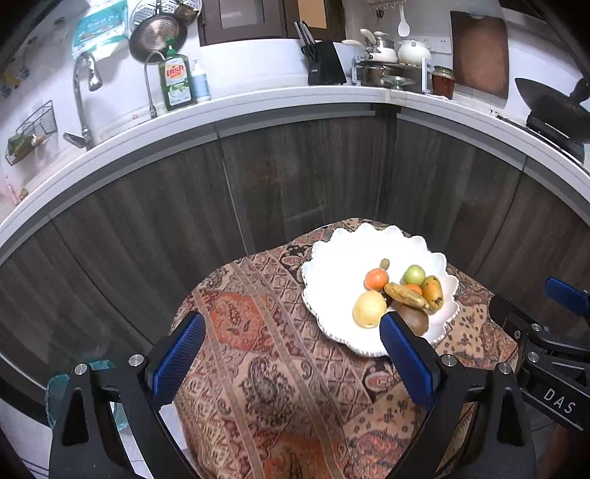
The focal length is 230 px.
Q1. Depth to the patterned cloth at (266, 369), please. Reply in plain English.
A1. Around 319 mm.

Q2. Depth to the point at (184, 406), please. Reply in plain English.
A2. Around 273 mm.

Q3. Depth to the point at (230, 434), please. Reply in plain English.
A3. Around 236 mm.

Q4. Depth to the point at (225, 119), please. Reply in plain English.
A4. Around 353 mm.

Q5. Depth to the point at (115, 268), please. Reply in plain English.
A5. Around 399 mm.

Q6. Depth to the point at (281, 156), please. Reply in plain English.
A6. Around 455 mm.

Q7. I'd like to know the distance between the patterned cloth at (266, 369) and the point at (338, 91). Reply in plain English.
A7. 548 mm or so.

